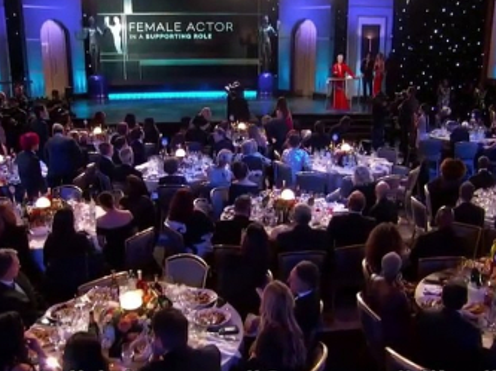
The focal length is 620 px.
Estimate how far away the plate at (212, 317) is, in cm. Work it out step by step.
Endpoints: (192, 320), (228, 316)
Actual size ≈ 26.1 cm
Apparent size = sqrt((228 - 192)^2 + (320 - 316)^2) = 36 px
Distance from the camera = focal length * actual size / apparent size = 620 * 26.1 / 36 = 449.5 cm
